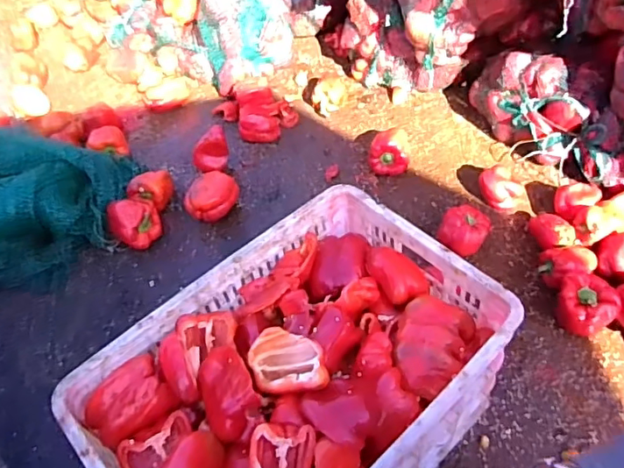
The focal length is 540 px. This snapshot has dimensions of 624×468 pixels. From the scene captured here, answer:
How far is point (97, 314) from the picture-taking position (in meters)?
1.113

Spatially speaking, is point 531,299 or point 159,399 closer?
point 159,399

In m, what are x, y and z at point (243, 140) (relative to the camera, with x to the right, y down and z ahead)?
(-0.176, -0.242, 1.402)

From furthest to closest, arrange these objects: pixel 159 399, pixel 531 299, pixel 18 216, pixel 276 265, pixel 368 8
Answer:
pixel 368 8 → pixel 18 216 → pixel 531 299 → pixel 276 265 → pixel 159 399

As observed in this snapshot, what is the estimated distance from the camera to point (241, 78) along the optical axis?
149.0cm

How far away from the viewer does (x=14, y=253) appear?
3.822ft

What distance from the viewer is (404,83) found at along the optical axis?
4.712 feet

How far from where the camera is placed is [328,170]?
1289 mm

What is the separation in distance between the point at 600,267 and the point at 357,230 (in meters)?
0.487

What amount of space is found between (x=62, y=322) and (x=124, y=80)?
82.9 cm

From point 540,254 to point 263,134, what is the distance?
73.2 centimetres

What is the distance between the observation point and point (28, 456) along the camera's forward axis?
94.2 centimetres

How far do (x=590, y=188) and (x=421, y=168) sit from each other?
373 millimetres

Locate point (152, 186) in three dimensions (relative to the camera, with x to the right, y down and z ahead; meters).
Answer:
(-0.357, -0.108, 1.232)

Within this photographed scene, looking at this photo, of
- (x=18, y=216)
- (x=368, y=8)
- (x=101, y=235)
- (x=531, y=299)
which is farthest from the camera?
(x=368, y=8)

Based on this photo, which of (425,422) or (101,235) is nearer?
(425,422)

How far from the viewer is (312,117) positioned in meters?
1.429

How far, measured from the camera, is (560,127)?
1.149 meters

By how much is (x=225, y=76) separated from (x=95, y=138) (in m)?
0.386

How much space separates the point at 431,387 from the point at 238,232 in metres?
0.646

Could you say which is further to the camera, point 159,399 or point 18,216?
point 18,216

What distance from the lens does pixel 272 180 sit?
4.247ft

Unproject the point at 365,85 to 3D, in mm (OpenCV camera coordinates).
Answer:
(150, -414, 1485)
